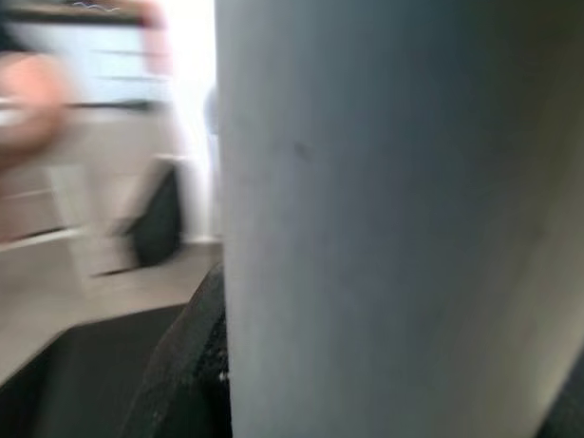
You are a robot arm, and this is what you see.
### How far away does the spot at pixel 379,218 sit from the point where this was shot, in cm? Just the number.
4.7

### Assess if the spot at pixel 337,28 is at a larger distance from the camera than the spot at pixel 211,379. Return a boolean.
false

### Give me the range from the camera to the spot at pixel 472,254. (Unit: cm) Just the number.
4.7

### distance from camera to the spot at pixel 184,353, in cm? Just the number.
6.1

